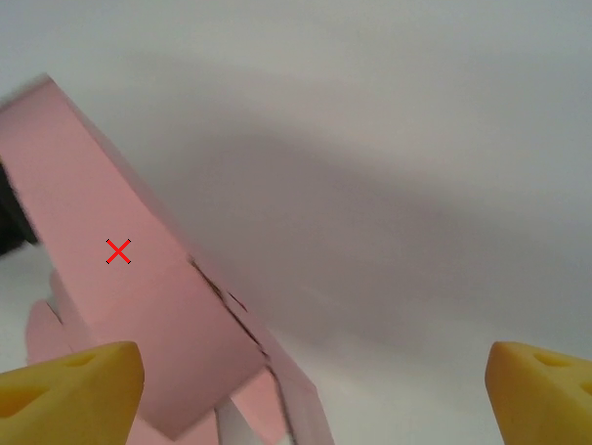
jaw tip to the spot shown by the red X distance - 3.5 inches
